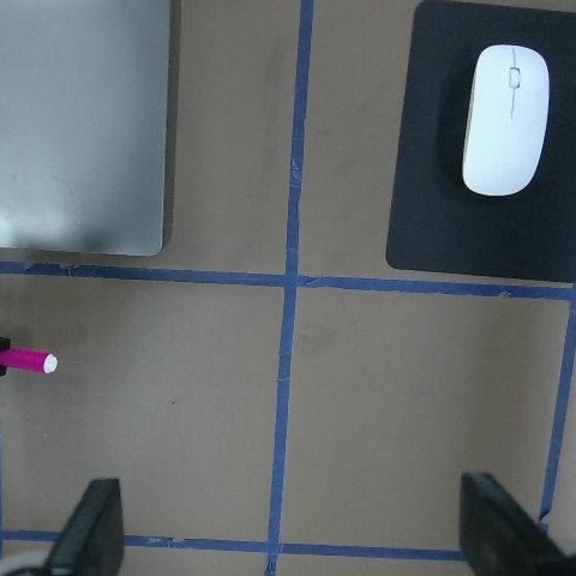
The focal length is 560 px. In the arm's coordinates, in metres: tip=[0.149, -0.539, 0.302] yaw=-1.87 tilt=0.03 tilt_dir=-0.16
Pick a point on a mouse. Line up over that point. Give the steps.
Mouse: at (511, 81)
Where the gripper would land: (263, 327)
Gap right in the image ≈ 0.187 m
Gap up in the image ≈ 0.187 m
Image right, in the arm's axes = (cos(yaw), sin(yaw)) = (cos(-1.87), sin(-1.87)) = (-0.295, -0.956)
Image up, in the arm's axes = (-sin(yaw), cos(yaw)) = (0.956, -0.295)
Move = gap right × image right + gap up × image up = 0.187 × (-0.295, -0.956) + 0.187 × (0.956, -0.295) = (0.124, -0.234) m
Goal = tip + move = (0.149, -0.539) + (0.124, -0.234) = (0.273, -0.773) m
Distance to move = √(0.124² + (-0.234)²) = 0.265 m
Lined up already (within 0.02 m)? 0.265 ≥ 0.02, so no
